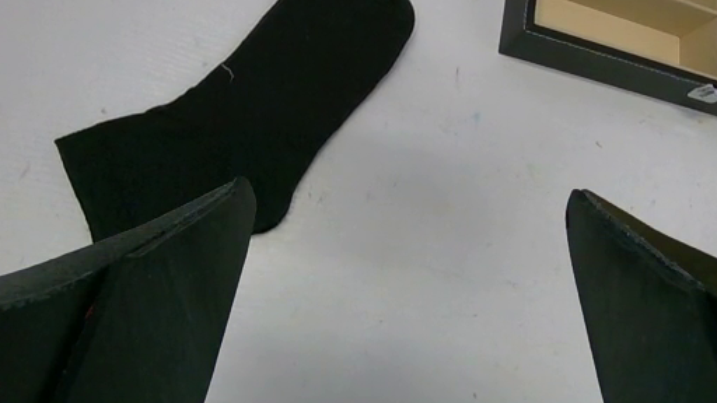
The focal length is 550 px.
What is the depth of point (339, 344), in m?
0.34
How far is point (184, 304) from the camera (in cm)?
10.9
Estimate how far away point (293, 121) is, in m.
0.36
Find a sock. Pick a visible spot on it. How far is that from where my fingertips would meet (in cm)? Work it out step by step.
Where the fingertips would meet: pixel (408, 199), depth ~ 14.9 cm
Sock: pixel (259, 116), depth ~ 35.2 cm
Forward = object depth - fingertip depth = 35.2 - 14.9 = 20.3 cm
Right of the fingertips ~ -10.4 cm
Down from the fingertips ~ -2.9 cm
Total distance = sqrt(forward**2 + right**2 + down**2) = sqrt(20.3**2 + (-10.4)**2 + (-2.9)**2) = 23.0 cm
